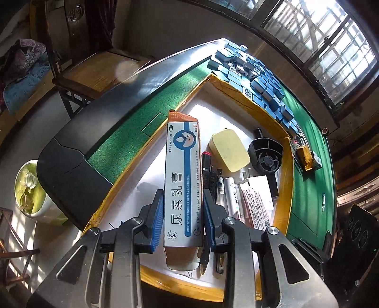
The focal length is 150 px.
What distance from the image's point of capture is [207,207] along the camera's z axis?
96 mm

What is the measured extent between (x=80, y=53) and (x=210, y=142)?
0.888 m

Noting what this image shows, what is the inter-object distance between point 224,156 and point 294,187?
0.801 ft

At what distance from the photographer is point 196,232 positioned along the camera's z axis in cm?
9.5

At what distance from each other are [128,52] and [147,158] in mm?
874

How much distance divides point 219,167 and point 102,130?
171 millimetres

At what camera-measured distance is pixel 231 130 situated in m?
0.211

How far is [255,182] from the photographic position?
0.612ft

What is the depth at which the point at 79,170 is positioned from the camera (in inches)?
5.70

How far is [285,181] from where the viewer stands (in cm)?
21.7

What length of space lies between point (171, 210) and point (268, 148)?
196 millimetres

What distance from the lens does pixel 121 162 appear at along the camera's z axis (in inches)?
6.85

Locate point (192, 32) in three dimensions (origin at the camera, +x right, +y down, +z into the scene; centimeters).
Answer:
(9.3, -118.0, 103.1)

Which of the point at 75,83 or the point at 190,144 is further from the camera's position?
the point at 75,83

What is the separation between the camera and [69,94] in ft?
1.902

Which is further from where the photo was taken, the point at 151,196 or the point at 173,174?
the point at 151,196

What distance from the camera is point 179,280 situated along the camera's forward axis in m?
0.119

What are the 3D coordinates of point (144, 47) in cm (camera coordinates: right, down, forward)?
(-44.5, -125.4, 130.9)

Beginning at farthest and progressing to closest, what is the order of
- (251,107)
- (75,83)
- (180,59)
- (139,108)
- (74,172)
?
(75,83), (180,59), (251,107), (139,108), (74,172)

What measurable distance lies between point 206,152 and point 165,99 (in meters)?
0.120

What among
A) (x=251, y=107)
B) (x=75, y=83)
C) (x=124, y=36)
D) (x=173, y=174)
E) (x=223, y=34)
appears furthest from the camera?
(x=124, y=36)

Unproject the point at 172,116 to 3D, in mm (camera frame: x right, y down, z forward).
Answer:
(-10, -39, 140)

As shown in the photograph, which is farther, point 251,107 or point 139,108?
point 251,107
